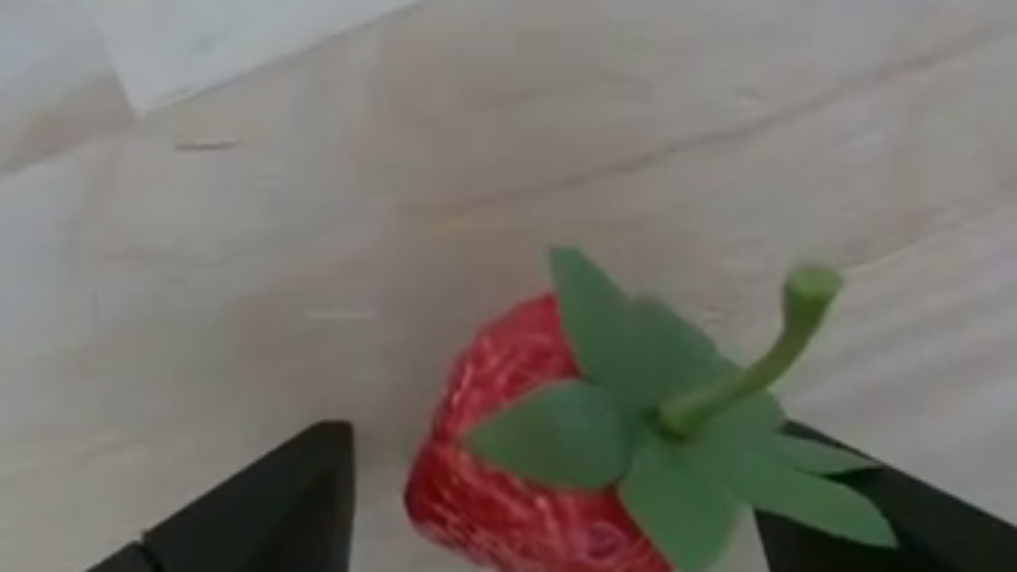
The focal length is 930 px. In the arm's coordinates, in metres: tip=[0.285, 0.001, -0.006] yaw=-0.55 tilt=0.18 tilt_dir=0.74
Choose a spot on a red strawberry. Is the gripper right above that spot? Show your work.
Red strawberry: at (561, 538)
Going straight down, the gripper lands at: (561, 470)
Gap right in the image ≈ -0.002 m
Gap up in the image ≈ -0.001 m
Image right, in the arm's axes = (cos(yaw), sin(yaw)) = (cos(-0.55), sin(-0.55)) = (0.853, -0.523)
Image up, in the arm's axes = (-sin(yaw), cos(yaw)) = (0.523, 0.853)
Move = gap right × image right + gap up × image up = -0.002 × (0.853, -0.523) + (-0.001) × (0.523, 0.853) = (-0.002, 0.000) m
Goal = tip + move = (0.285, 0.001) + (-0.002, 0.000) = (0.283, 0.001) m
Length of the move = √((-0.002)² + 0.000²) = 0.002 m
Lined up (within 0.02 m)? 0.002 < 0.02, so yes
